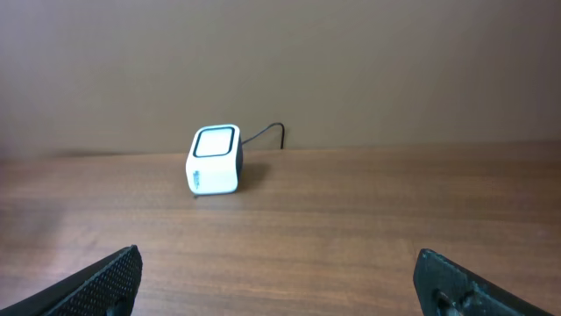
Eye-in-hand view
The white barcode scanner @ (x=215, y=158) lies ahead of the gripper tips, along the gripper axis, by 372 mm.
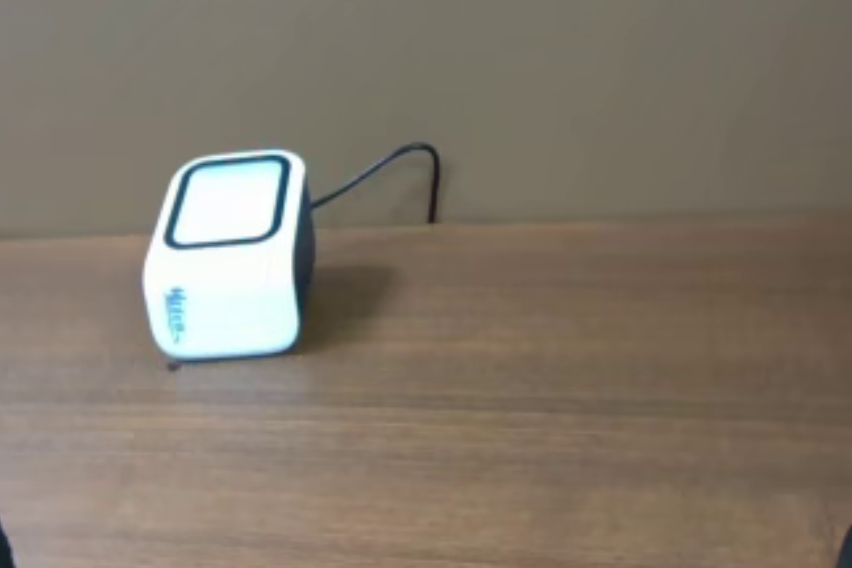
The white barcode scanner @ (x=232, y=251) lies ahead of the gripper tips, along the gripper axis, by 372 mm.
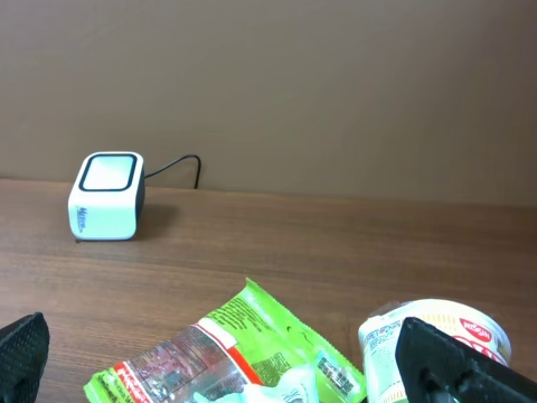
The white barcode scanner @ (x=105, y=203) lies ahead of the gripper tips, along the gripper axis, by 358 mm.
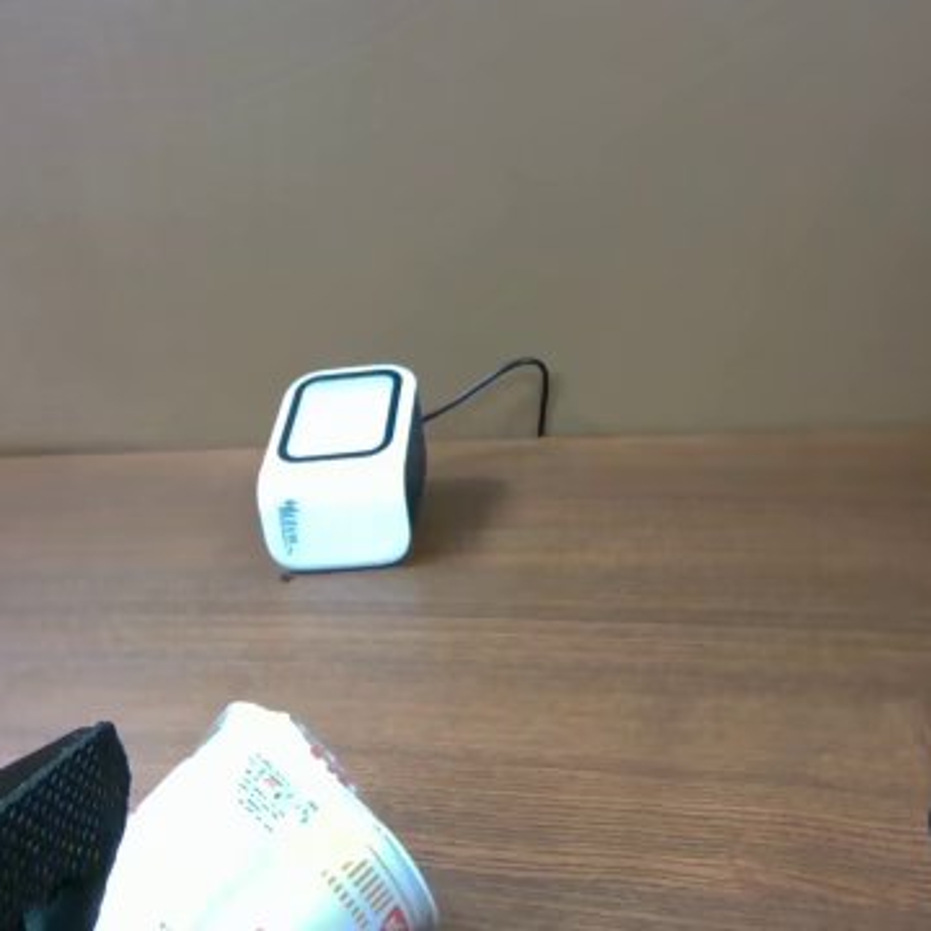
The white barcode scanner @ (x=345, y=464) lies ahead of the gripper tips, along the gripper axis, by 372 mm.
